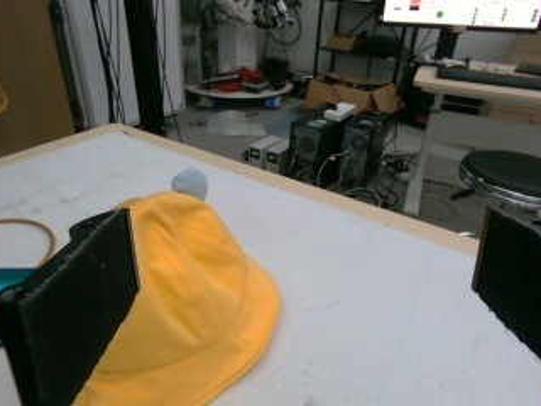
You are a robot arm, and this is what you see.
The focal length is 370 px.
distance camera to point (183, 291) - 28.3 cm
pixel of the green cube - Not visible
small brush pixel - Small brush not found
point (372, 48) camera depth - 294.1 cm
